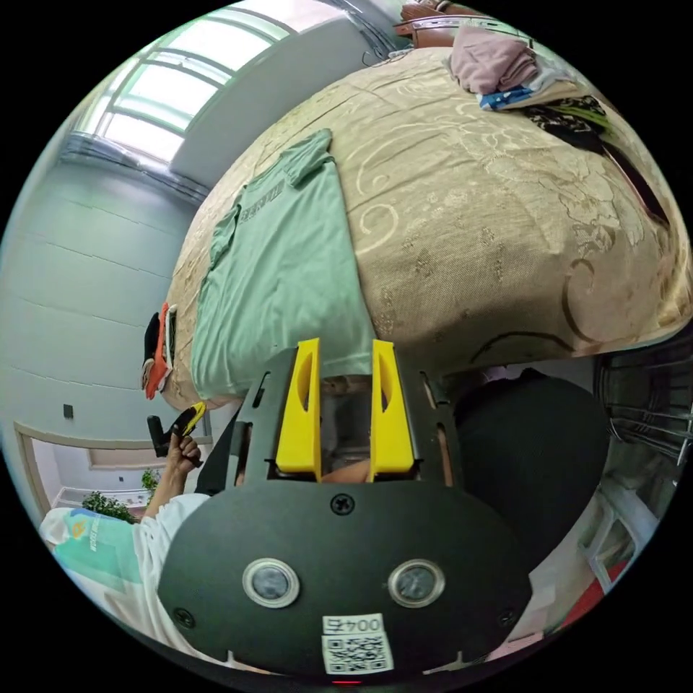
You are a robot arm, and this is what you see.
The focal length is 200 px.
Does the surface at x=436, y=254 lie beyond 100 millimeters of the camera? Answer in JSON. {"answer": true}
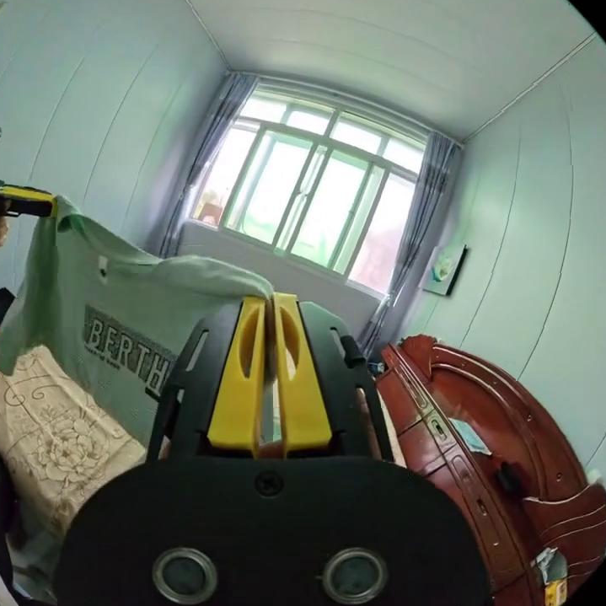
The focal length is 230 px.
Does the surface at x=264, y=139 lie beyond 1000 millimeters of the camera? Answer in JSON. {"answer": true}
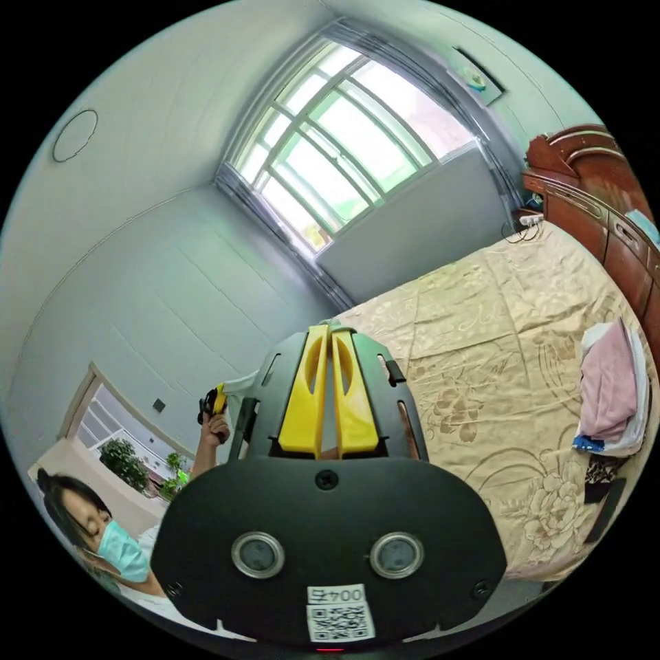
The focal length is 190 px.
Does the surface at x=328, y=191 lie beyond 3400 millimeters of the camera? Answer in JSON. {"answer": false}
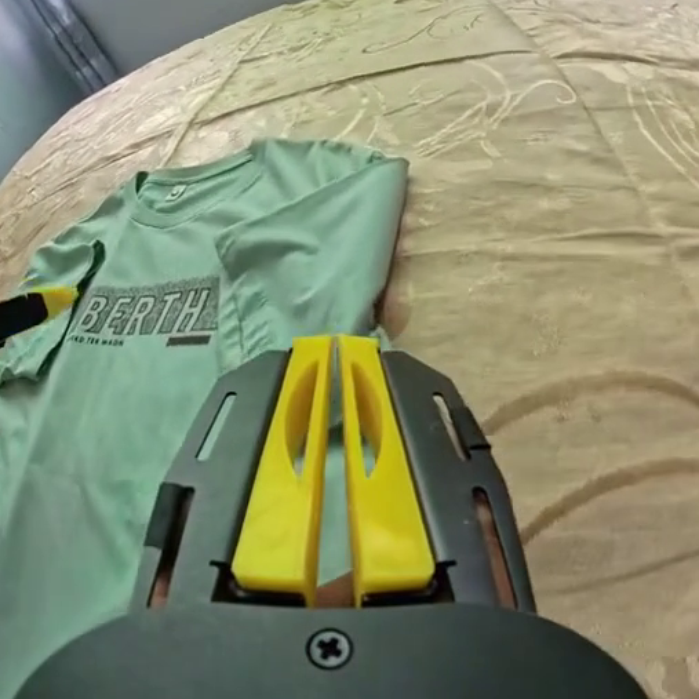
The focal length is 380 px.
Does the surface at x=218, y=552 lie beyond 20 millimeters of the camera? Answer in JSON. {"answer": true}
